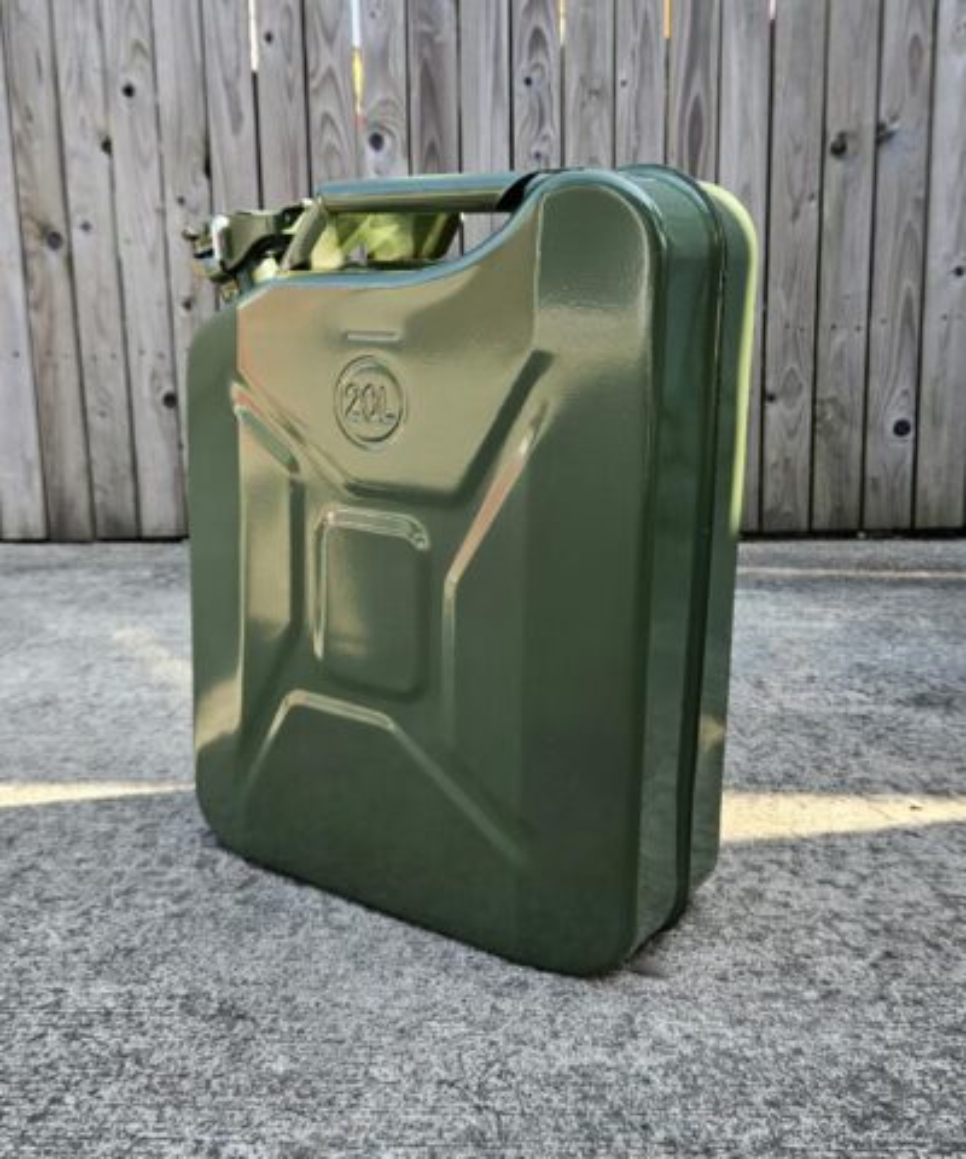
**Question:** please estimate depth for the green jerry can
[A] 112 cm [B] 243 cm [C] 165 cm [D] 76 cm
**Answer:** A

**Question:** what length is the green jerry can
[A] 91 cm [B] 45 cm
**Answer:** B

**Question:** Any idea how wide the circular embossed logo is?
[A] 5 cm [B] 3 cm [C] 2 cm [D] 9 cm
**Answer:** A

**Question:** need width of the green jerry can
[A] 18 cm [B] 32 cm [C] 55 cm
**Answer:** B

**Question:** Tell me the distance between the camera and the circular embossed logo.
[A] 55 cm [B] 13 cm [C] 115 cm [D] 27 cm
**Answer:** C

**Question:** Distance of the jerry can handle from the lens?
[A] 114 cm [B] 52 cm [C] 24 cm [D] 11 cm
**Answer:** A

